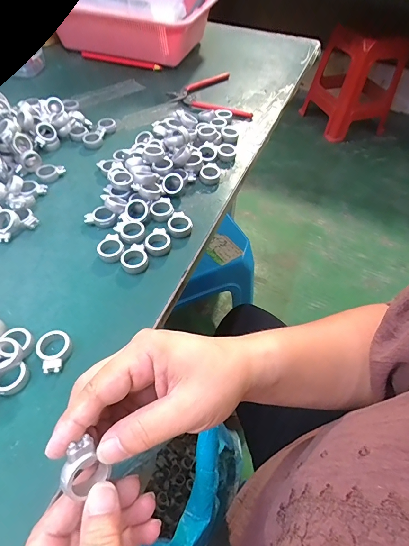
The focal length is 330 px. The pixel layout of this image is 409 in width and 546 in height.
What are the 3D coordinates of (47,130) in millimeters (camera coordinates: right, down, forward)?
(-211, -191, 443)

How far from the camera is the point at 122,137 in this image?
46.6 cm

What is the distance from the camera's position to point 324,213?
1456 mm

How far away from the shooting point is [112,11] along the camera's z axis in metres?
0.542

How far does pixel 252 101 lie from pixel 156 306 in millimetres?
406

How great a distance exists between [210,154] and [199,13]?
1.035 ft

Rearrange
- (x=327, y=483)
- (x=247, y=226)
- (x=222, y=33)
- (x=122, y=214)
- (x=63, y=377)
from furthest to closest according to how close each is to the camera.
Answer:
(x=247, y=226) → (x=222, y=33) → (x=122, y=214) → (x=63, y=377) → (x=327, y=483)

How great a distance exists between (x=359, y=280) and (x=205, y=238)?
3.522 ft

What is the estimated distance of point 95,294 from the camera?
30.9cm

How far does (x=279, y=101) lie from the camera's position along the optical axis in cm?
53.3

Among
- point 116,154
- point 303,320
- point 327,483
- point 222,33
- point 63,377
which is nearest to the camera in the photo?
point 327,483

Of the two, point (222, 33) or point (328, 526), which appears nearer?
point (328, 526)

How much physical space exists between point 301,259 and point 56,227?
1.091m

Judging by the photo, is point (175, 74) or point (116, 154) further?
point (175, 74)

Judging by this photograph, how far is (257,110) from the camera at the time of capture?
0.516 metres

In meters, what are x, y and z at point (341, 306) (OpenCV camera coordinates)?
(0.492, 0.120, 1.187)

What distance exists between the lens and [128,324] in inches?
11.45

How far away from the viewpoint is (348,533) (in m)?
0.168

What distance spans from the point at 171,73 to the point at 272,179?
40.82 inches

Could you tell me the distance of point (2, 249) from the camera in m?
0.338

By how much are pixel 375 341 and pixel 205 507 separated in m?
0.213

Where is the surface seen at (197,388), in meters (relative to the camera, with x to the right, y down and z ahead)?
(-0.004, 0.066, 0.187)

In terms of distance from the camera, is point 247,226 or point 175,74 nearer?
point 175,74
